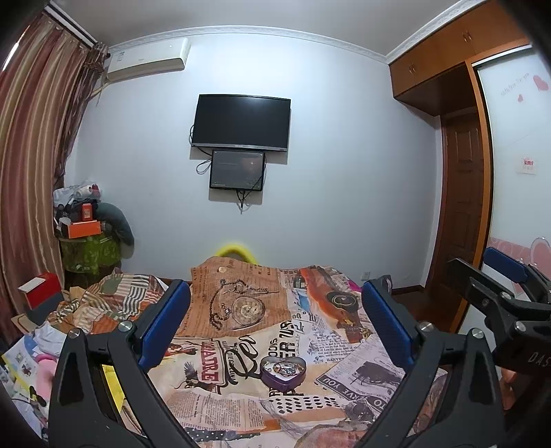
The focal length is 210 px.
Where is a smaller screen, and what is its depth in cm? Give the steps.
Position in the image: (238, 170)
Opposite edges: (210, 168), (263, 171)
Size in the image = √((263 − 210)² + (171 − 168)²) = 53 px
Real size ≈ 39.5 cm
Depth = focal length × real size ÷ size in the image = 210 × 39.5 ÷ 53 = 156.5 cm
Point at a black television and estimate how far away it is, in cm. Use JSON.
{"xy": [241, 122], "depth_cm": 145.9}
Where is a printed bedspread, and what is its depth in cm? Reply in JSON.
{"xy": [362, 372], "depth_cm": 36.8}
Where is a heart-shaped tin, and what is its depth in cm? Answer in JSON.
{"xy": [283, 370], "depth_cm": 37.2}
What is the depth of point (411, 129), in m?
1.71
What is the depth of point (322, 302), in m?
0.86
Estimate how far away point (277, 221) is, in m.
1.67
